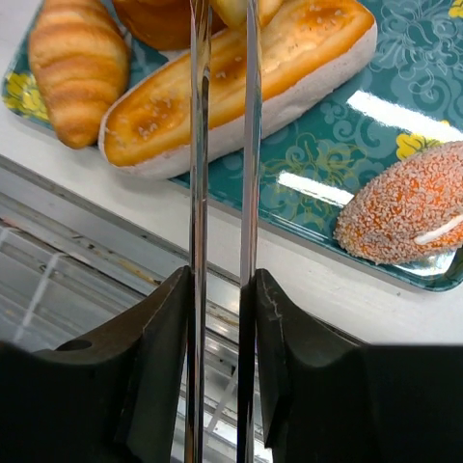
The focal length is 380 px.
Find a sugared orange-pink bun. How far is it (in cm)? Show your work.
Pixel: (452, 178)
Edges: (406, 160), (436, 253)
Span in the image = sqrt((436 - 406)^2 + (253 - 160)^2) = 98 px
True span ≈ 5.9 cm
Depth = focal length * true span / span in the image = 380 * 5.9 / 98 = 22.9 cm
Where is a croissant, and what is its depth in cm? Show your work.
Pixel: (79, 53)
Edges: (33, 74), (128, 74)
Span in the image = 128 - 33 = 95 px
True span ≈ 6.5 cm
Depth = focal length * true span / span in the image = 380 * 6.5 / 95 = 26.0 cm
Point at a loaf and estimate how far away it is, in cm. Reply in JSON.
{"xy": [319, 42], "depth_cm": 24.0}
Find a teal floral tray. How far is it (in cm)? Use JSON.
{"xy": [456, 69], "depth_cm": 27.3}
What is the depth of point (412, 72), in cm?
27.7
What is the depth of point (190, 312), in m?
0.13
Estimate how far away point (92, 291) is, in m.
0.30
